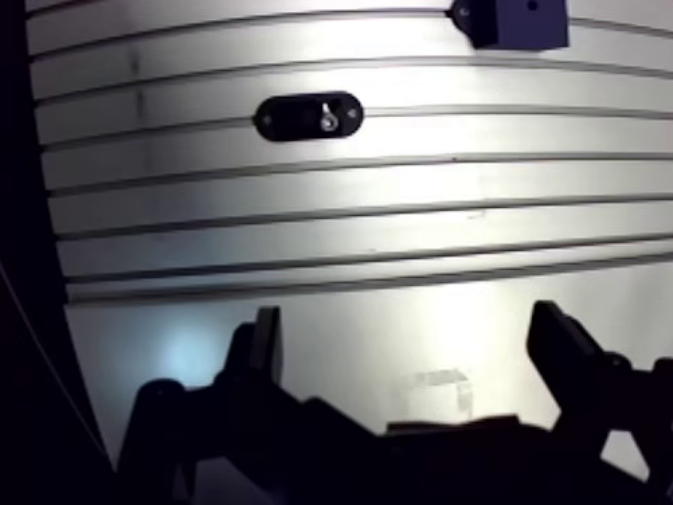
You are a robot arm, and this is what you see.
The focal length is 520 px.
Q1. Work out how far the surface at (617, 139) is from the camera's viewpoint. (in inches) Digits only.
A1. 20.3

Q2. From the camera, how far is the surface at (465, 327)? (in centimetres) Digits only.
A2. 56.0

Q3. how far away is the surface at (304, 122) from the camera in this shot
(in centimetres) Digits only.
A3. 47.7

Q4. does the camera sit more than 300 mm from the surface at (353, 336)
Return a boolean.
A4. True

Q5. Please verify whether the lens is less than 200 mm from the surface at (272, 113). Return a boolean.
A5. False

